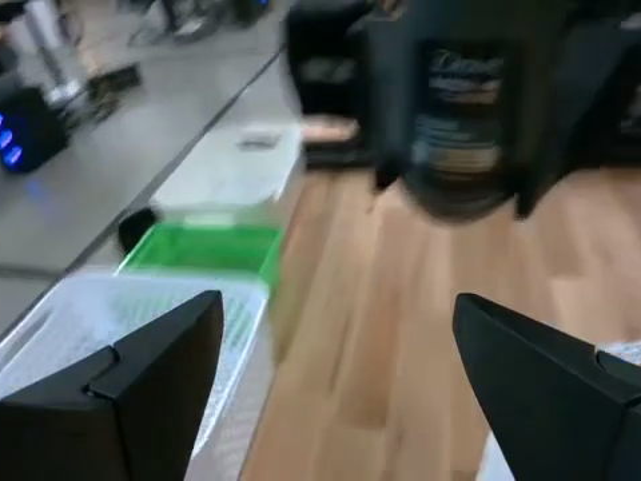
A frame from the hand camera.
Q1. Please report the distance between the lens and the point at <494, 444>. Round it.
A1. 29 centimeters

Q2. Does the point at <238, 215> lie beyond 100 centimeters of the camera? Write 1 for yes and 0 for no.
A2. 0

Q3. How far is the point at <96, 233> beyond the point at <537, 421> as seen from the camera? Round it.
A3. 217 centimeters

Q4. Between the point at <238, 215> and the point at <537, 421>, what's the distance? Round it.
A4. 40 centimeters

